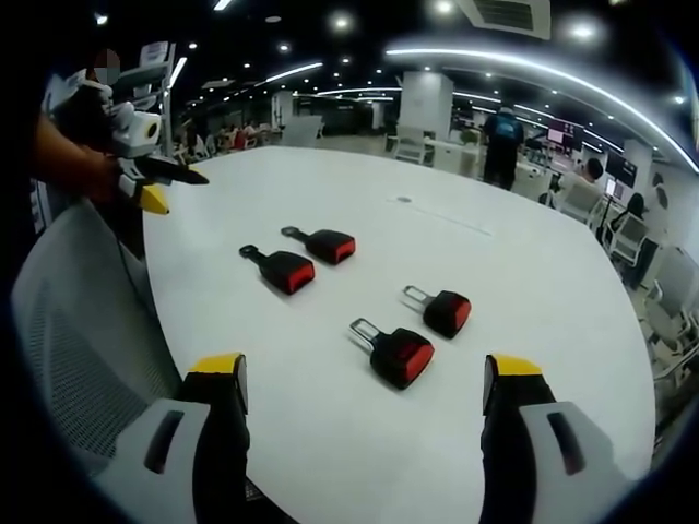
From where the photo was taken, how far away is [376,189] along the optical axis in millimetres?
698

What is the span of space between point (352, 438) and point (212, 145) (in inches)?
218.41

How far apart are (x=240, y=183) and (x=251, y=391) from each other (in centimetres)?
79.9

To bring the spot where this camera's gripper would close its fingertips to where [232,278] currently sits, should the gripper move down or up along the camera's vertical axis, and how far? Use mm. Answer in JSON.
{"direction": "up", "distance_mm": 33}

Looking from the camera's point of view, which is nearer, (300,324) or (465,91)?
(300,324)

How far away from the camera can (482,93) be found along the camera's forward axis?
3.95 meters

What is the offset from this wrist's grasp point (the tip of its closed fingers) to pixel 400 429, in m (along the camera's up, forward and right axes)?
(-0.078, 0.025, 0.032)

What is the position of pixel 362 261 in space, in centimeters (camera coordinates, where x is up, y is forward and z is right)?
(-0.3, 35.9, 0.8)

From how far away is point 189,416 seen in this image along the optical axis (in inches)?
2.08

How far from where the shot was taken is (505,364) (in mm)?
83

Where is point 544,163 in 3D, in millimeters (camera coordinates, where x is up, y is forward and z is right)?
(1654, 2724, 3218)

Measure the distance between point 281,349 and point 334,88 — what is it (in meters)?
6.93

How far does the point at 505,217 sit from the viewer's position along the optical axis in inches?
22.91

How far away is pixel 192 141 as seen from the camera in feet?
11.36

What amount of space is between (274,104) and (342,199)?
20.796 ft

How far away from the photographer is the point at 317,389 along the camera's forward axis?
18.3 cm

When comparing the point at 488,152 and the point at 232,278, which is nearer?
the point at 232,278

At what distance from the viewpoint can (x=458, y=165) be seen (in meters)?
2.71

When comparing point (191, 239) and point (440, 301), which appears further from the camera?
point (191, 239)

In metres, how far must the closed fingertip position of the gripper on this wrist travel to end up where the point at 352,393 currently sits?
0.08

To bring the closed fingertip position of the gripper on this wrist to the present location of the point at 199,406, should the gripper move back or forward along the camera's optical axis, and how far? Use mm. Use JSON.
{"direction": "back", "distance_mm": 66}

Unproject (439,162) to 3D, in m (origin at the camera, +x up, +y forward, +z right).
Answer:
(1.348, 2.856, 1.145)

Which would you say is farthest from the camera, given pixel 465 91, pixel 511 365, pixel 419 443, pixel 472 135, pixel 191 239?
pixel 465 91

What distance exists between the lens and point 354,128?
542.4 cm

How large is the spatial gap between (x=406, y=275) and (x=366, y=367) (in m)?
0.16

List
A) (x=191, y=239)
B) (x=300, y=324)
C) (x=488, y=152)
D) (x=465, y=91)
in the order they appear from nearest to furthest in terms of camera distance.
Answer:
(x=300, y=324) → (x=191, y=239) → (x=488, y=152) → (x=465, y=91)

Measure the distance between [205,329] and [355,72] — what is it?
6897 mm
